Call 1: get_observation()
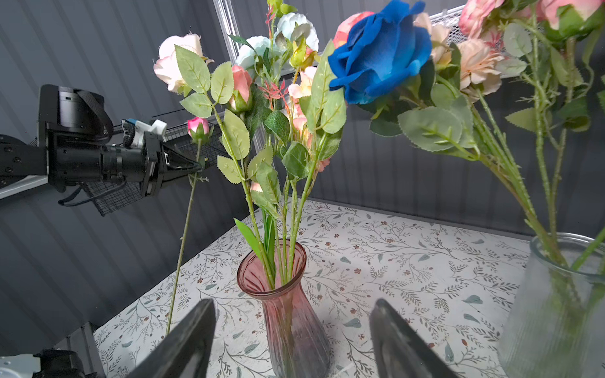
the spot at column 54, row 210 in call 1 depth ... 0.513 meters
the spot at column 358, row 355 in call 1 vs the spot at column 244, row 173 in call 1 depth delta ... 0.074 meters
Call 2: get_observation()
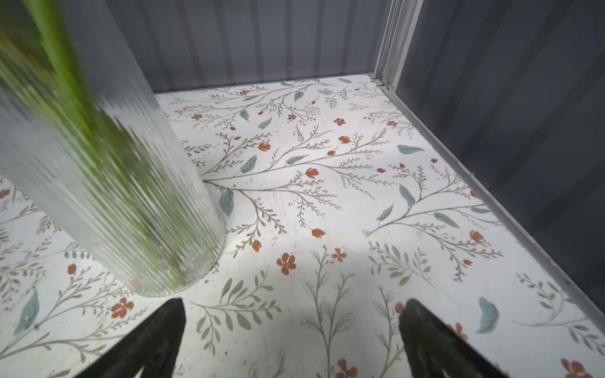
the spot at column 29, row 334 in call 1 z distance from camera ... 0.506 meters
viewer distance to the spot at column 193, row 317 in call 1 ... 0.076 meters
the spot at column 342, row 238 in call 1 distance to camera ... 0.654 meters
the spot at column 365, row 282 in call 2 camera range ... 0.181 meters
